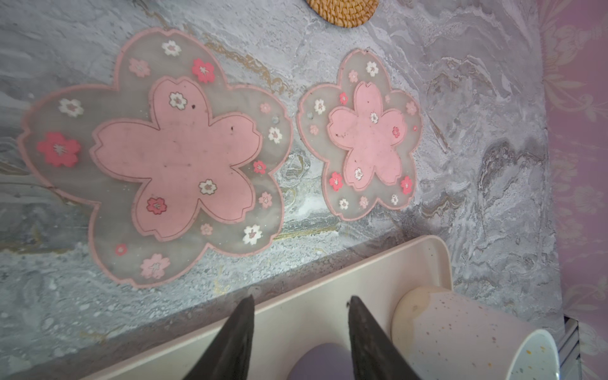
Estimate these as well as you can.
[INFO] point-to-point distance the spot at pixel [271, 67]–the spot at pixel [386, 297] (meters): 0.23
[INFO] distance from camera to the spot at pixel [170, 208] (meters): 0.14
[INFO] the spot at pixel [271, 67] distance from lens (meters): 0.17
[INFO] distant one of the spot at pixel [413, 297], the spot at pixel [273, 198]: spot at pixel [413, 297]
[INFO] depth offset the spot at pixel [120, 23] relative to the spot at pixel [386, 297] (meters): -0.09
